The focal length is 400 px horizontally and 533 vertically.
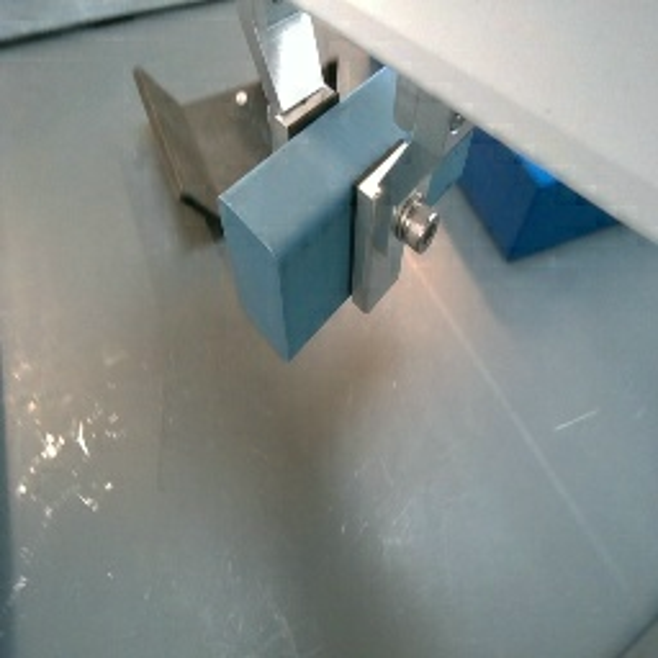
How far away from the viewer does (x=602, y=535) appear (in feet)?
0.627

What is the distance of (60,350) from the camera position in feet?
0.741

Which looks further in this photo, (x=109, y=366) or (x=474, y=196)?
(x=474, y=196)

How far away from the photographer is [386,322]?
24.4 centimetres

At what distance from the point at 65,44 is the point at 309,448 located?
0.385 m

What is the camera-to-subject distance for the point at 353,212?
0.126m

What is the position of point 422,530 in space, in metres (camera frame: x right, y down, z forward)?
(0.048, 0.072, 0.189)

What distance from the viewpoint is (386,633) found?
0.169 meters

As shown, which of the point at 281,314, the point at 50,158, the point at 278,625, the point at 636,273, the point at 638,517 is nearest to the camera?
the point at 281,314

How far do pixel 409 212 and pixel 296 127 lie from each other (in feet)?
0.149

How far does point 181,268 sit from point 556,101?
0.233 metres

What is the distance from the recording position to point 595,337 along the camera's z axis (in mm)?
245

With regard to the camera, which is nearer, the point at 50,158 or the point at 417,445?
the point at 417,445

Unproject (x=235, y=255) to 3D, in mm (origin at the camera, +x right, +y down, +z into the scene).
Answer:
(-28, -18, 128)

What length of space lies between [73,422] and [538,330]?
26.9 centimetres

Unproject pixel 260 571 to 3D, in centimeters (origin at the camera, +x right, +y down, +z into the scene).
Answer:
(-2.7, 8.1, 17.8)

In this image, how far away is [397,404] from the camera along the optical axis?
219 mm

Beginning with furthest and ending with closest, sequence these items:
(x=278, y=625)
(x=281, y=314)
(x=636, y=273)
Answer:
1. (x=636, y=273)
2. (x=278, y=625)
3. (x=281, y=314)

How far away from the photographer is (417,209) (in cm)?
12.1

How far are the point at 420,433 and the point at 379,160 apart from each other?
4.84 inches

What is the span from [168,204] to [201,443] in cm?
14.4

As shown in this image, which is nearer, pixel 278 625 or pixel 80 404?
pixel 278 625

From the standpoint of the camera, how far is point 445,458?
0.206 meters
